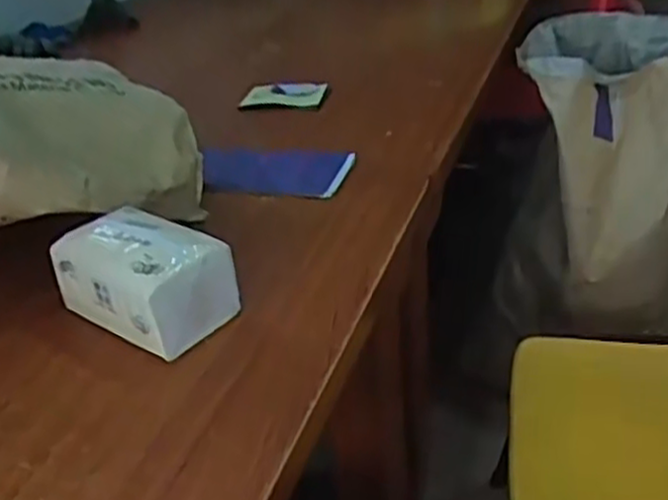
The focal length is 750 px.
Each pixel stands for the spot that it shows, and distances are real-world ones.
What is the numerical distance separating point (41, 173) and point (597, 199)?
77.3 cm

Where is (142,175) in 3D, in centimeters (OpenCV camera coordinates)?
(-18.8, -7.3, 73.7)

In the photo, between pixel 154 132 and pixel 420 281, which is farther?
pixel 420 281

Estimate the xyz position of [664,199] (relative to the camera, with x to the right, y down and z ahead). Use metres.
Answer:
(0.479, -0.074, 1.081)

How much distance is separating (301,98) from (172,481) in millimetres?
724

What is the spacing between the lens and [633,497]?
81.1 centimetres

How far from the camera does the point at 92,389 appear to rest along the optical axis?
0.566 meters

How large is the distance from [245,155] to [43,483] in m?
0.490

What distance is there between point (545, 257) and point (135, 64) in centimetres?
87.6

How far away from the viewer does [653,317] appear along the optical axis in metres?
1.175

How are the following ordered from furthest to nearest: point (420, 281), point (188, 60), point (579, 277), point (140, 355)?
point (188, 60), point (579, 277), point (420, 281), point (140, 355)

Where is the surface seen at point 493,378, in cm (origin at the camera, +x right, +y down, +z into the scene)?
(30.3, 24.6, 142.8)

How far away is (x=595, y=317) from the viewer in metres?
1.182

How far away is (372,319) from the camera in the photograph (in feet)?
3.354

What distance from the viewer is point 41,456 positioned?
51.1 centimetres

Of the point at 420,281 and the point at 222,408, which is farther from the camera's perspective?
the point at 420,281

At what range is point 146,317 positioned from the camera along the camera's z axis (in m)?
0.570

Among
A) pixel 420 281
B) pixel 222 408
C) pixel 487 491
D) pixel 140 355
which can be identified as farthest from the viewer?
pixel 487 491

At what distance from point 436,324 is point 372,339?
0.315 m

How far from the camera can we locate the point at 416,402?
1197 millimetres

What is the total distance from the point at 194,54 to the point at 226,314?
0.937 m

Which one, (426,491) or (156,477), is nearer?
(156,477)

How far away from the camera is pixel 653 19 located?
45.31 inches
